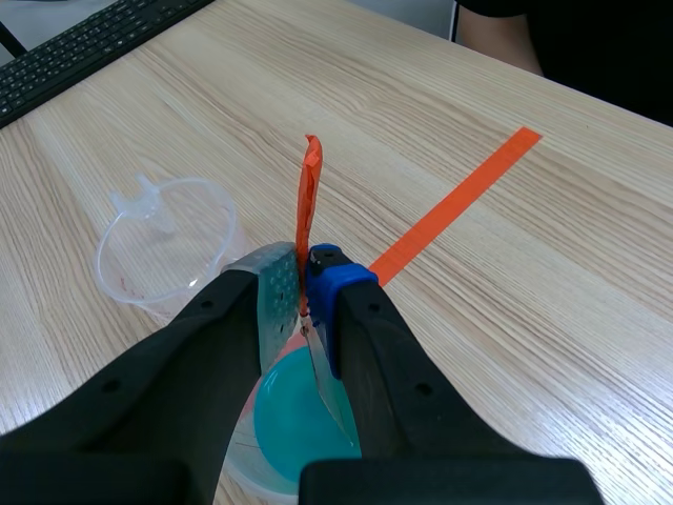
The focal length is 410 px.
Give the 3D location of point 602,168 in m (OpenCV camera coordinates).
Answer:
(0.204, -0.064, 0.320)

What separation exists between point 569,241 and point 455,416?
27.8 centimetres

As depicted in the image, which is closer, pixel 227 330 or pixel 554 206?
pixel 227 330

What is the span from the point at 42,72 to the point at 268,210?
447 millimetres

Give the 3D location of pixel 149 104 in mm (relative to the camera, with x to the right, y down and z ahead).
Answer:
(-233, -176, 493)

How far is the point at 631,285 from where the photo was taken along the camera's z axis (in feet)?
0.885

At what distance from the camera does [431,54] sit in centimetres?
43.5

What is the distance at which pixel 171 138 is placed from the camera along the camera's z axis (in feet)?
1.477

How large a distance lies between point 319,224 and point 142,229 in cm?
13.6

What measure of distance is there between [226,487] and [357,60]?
422 millimetres

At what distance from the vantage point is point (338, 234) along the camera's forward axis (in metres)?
0.340

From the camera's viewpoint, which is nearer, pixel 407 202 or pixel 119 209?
pixel 119 209

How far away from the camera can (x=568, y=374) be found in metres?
0.250

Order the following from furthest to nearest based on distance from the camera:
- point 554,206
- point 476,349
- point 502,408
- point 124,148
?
point 124,148, point 554,206, point 476,349, point 502,408

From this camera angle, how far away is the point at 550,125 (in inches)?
13.90

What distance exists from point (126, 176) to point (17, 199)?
13.4cm

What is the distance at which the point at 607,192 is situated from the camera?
30.9 cm

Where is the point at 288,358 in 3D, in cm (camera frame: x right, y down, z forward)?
(-3.5, 6.9, 26.3)

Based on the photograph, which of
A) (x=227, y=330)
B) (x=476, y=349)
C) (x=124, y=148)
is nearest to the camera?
(x=227, y=330)

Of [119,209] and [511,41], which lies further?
[511,41]

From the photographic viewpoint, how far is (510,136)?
1.168 ft

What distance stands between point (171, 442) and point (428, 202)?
29.4cm

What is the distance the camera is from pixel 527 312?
0.275 meters
